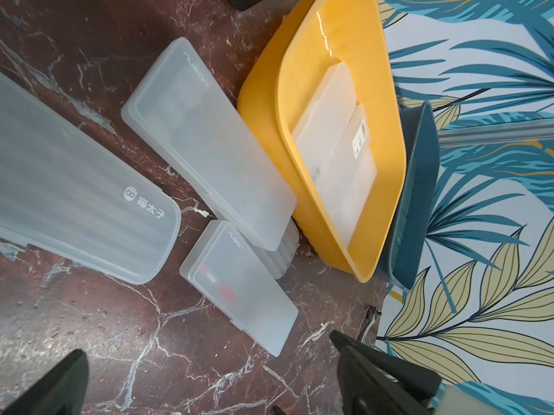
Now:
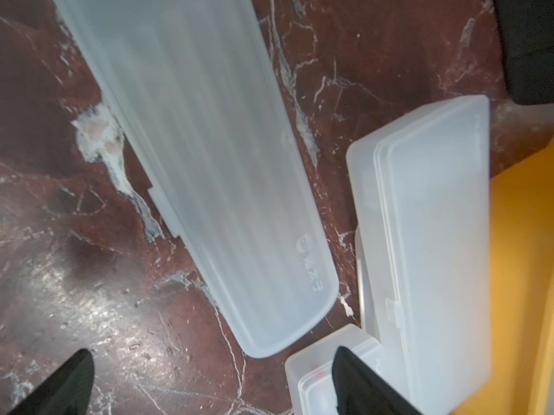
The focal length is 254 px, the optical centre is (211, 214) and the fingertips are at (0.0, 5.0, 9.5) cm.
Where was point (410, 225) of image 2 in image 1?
[185, 143]
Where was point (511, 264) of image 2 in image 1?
[265, 130]
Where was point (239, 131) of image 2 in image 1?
[28, 144]
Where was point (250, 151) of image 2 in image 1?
[47, 153]
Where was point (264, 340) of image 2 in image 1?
[147, 268]
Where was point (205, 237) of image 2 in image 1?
[52, 231]
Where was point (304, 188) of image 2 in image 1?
[110, 155]
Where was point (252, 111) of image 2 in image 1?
[30, 124]
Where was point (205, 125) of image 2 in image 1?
out of view
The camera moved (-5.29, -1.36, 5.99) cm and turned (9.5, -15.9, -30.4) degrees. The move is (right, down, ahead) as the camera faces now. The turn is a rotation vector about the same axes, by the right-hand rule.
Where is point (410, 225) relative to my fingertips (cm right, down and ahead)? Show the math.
Same point in image 1: (185, 143)
Lens distortion: small
Without the rotation = (185, 143) rotated by (-9.5, 15.9, 30.4) degrees = (281, 199)
Disparity in x = 281 - 410 = -129 px
Pixels from centre = 281 - 211 = 70 px
Depth = (focal length * move right - pixels from centre * move ahead) / disparity = (254 * (-5.29) - 70 * 5.99) / (-129) = (-1343.66 - 419.3) / (-129) = -1762.96 / (-129) = 13.7 cm
Right of the camera = (x - centre x) * depth / focal length = (410 - 211) * 13.7 / 254 = 10.7 cm
Down from the camera = (y - centre y) * depth / focal length = (225 - 214) * 13.7 / 254 = 0.6 cm
From the fingertips = (right, down, depth) - fingertips = (10.7, 0.6, 13.7) - (0.0, 5.0, 9.5) = (10.7, -4.4, 4.2) cm
Would closing now pinch that exact spot? no
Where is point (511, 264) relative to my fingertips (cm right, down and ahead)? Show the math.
Same point in image 1: (265, 130)
Lens distortion: small
Without the rotation = (265, 130) rotated by (-9.5, 15.9, 30.4) degrees = (368, 227)
Disparity in x = 368 - 511 = -143 px
Pixels from centre = 368 - 211 = 157 px
Depth = (focal length * move right - pixels from centre * move ahead) / disparity = (254 * (-5.29) - 157 * 5.99) / (-143) = (-1343.66 - 940.43) / (-143) = -2284.09 / (-143) = 16.0 cm
Right of the camera ~ 19.0 cm
Down from the camera ~ 2.9 cm
From the fingertips = (right, down, depth) - fingertips = (19.0, 2.9, 16.0) - (0.0, 5.0, 9.5) = (19.0, -2.1, 6.5) cm
Would closing now pinch that exact spot? no
